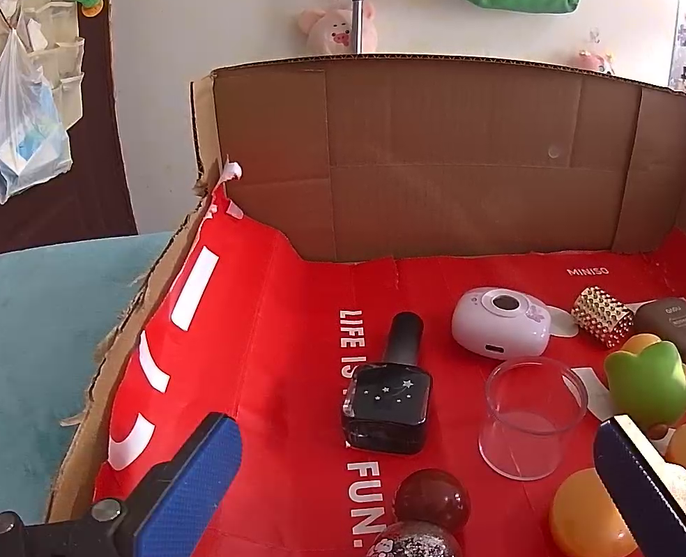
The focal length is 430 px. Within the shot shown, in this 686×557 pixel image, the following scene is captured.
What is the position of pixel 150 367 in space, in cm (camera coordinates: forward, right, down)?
(15.3, -7.6, 3.3)

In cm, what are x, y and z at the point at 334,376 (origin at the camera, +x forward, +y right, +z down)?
(20.4, -0.5, 4.7)

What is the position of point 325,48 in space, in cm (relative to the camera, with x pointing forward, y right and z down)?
(95.5, -6.3, -56.4)

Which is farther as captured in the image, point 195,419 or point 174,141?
point 174,141

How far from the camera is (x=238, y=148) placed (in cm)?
25.5

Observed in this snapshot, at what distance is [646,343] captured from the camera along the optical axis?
0.525ft

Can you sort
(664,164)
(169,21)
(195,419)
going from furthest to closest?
(169,21), (664,164), (195,419)

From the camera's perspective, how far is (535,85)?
0.229m

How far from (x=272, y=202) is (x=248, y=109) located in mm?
63

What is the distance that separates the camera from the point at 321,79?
23.3 cm

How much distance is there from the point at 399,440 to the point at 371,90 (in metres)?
0.191

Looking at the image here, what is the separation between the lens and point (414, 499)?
123mm

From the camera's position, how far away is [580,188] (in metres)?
0.264

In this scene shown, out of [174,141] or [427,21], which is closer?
[427,21]

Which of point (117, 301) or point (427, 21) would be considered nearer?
point (117, 301)

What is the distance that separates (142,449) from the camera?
5.19 inches

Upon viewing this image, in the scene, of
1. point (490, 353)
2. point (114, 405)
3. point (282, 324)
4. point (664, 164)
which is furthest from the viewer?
point (664, 164)

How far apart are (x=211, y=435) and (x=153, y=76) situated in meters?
1.251

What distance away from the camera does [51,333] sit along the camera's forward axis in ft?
0.816

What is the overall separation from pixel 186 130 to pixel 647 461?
4.227 feet

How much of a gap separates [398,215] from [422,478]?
7.29 inches

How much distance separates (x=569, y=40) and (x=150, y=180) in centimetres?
132.3

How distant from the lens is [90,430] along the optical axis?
0.105 m
